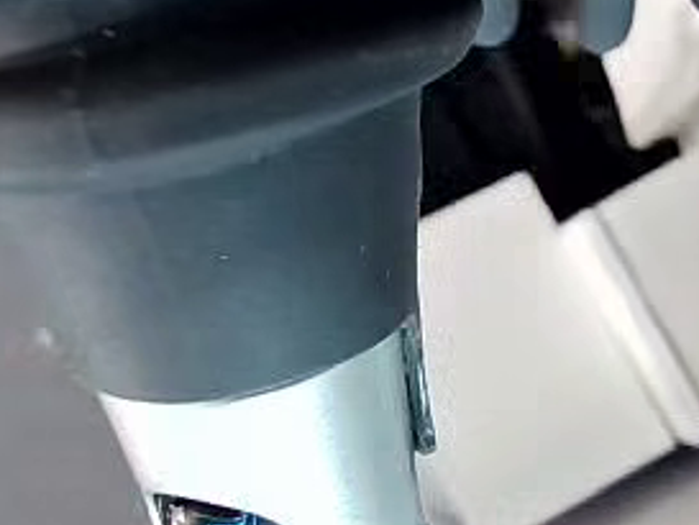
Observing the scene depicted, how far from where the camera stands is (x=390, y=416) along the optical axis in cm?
6.9

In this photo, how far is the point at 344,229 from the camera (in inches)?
2.37

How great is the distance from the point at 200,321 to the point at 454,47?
2.8cm

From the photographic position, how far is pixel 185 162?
5.3 cm

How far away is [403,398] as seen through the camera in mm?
71

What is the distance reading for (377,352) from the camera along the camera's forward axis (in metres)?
0.066

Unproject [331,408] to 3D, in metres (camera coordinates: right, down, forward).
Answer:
(-0.001, 0.012, 0.066)

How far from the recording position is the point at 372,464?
0.070 m

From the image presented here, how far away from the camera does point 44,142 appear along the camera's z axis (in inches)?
2.04

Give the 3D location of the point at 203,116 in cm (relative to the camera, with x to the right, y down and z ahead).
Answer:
(-0.9, -0.9, 5.1)

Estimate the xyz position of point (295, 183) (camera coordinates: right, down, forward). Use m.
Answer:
(-0.004, -0.006, 0.057)

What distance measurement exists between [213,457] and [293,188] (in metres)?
0.025

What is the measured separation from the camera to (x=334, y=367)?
6.5 centimetres

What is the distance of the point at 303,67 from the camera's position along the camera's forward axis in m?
0.052
